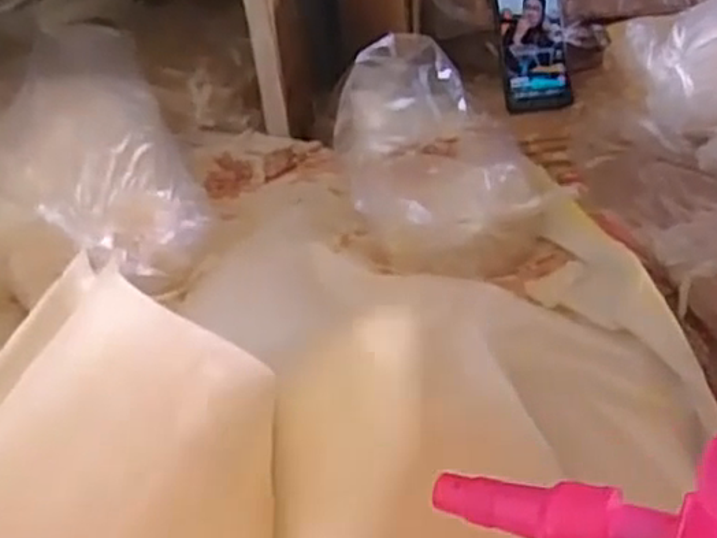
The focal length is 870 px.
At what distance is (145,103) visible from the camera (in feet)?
2.822

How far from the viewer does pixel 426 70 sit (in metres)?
0.888

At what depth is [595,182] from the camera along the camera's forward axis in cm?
84.4

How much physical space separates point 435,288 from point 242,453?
9.68 inches

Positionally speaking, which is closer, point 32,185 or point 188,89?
point 32,185

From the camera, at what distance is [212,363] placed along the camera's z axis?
1.901ft

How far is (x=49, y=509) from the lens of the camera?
460mm

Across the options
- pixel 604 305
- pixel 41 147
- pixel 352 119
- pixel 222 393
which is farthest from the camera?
pixel 352 119

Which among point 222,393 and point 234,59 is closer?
point 222,393

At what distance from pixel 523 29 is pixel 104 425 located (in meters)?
0.645

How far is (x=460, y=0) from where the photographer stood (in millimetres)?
969

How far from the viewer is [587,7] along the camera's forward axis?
98.0cm

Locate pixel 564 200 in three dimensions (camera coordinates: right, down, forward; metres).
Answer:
(0.179, -0.059, 0.736)

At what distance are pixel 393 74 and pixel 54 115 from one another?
335 mm

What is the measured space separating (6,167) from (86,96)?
0.340ft

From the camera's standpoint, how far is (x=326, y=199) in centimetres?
84.7

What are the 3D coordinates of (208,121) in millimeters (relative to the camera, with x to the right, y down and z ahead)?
(-173, -176, 1057)

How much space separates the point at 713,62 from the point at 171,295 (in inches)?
24.65

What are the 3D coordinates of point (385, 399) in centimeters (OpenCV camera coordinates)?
(1.7, 7.3, 50.0)

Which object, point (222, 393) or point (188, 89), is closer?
point (222, 393)

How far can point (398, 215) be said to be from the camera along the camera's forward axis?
71.9 cm

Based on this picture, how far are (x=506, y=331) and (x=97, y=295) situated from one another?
305 mm

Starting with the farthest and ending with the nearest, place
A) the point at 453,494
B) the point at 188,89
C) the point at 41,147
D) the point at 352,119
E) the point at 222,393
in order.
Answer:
the point at 188,89 > the point at 352,119 > the point at 41,147 > the point at 222,393 > the point at 453,494
